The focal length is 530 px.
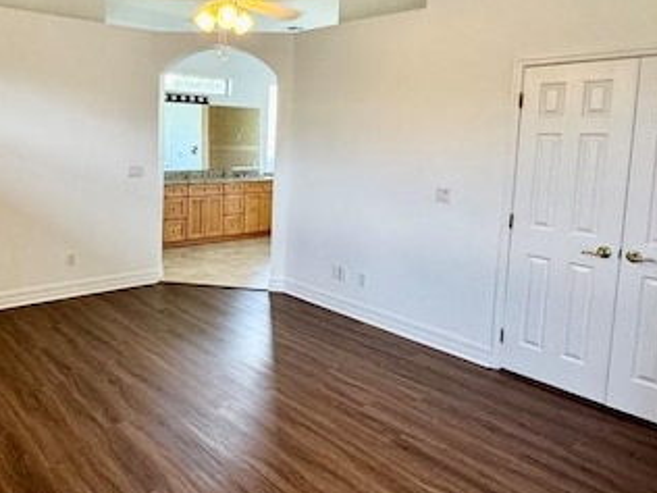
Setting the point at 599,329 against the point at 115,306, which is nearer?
the point at 599,329

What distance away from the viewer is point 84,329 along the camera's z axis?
13.2ft

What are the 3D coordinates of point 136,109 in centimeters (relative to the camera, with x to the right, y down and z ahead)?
(-191, -136, 487)

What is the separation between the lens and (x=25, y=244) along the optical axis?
4.39 m

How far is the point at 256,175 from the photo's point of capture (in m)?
8.67

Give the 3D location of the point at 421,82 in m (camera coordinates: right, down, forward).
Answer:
(0.66, -1.28, 4.16)

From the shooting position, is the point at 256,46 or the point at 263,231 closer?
the point at 256,46

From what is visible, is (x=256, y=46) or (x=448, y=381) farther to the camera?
(x=256, y=46)

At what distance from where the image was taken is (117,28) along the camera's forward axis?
4585mm

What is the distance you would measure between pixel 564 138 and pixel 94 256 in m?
4.03

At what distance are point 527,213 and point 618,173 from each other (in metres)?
0.57

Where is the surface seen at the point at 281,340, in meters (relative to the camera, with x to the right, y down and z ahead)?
(-0.41, 0.70, 4.23)

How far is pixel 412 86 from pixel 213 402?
274cm

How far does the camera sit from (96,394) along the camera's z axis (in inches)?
121

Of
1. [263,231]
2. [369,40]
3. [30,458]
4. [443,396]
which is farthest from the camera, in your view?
[263,231]

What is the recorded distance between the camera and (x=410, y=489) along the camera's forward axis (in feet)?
8.59

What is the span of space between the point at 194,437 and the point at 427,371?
1.76 meters

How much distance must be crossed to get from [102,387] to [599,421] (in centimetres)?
289

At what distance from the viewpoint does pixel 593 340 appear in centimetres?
365

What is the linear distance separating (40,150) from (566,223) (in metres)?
4.11

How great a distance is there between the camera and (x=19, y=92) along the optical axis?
4.06m

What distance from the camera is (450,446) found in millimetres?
3029

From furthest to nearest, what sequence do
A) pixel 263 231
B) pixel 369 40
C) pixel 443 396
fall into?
pixel 263 231, pixel 369 40, pixel 443 396
